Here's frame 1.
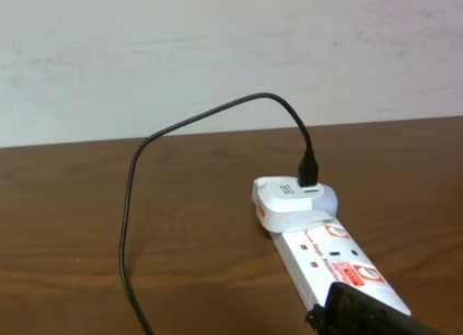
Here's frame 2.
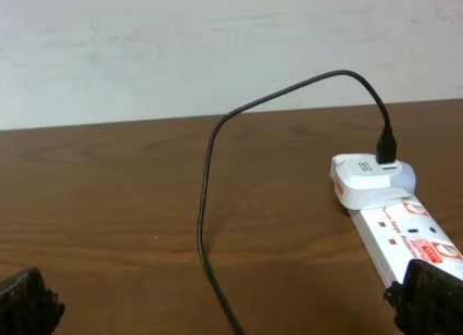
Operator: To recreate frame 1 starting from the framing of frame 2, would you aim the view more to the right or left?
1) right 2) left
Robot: 1
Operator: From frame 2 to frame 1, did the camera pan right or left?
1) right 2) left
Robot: 1
